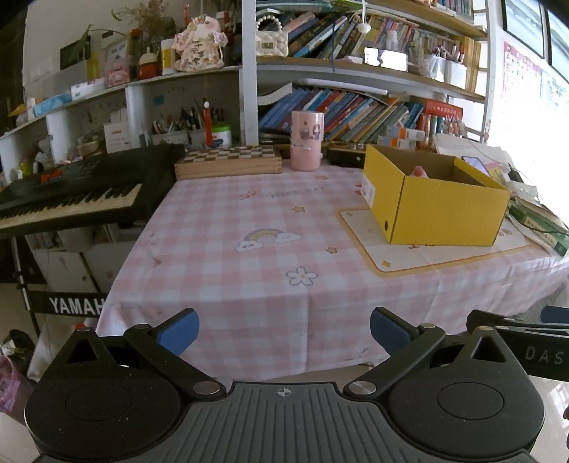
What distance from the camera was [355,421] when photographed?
0.048 m

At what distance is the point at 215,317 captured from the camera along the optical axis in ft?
1.041

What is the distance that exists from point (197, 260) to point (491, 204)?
490 millimetres

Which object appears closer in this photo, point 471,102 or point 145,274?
point 145,274

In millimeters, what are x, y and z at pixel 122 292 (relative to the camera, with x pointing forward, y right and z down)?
(305, -220, 63)

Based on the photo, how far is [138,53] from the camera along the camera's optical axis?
0.630 m

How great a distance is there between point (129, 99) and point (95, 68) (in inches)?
14.70

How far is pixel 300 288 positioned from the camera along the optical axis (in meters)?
0.323

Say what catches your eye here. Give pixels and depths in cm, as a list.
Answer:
- chessboard box (228, 160): 64.7 cm
- pink cup (307, 141): 65.4 cm
- whole table (221, 228): 44.4 cm

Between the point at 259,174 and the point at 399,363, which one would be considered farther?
the point at 259,174

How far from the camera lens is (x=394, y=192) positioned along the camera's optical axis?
0.381 metres

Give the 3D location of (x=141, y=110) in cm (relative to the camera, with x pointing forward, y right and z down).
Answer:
(77.8, -53.0, -49.2)

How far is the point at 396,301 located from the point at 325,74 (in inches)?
33.20

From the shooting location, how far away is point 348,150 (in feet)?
2.370

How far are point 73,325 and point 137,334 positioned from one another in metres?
1.140

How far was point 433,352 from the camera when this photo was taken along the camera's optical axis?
7.4 cm

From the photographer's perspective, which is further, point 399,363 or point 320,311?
point 320,311

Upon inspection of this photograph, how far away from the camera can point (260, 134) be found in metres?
0.798
